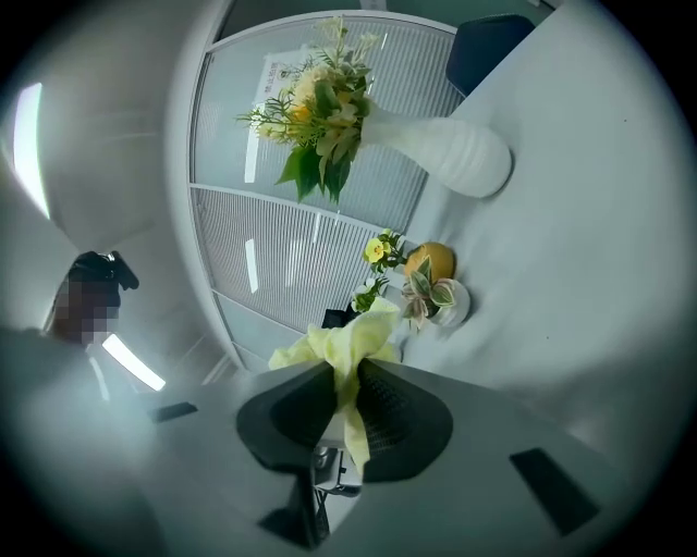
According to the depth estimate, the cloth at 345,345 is 4.0 in from the camera.
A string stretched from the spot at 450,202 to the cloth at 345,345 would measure 15.7 in.
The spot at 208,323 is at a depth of 89.3 in.
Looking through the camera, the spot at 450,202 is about 13.0 in away.
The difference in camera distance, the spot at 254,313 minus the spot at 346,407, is 59.3 in.
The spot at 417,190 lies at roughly 26.6 in from the camera.
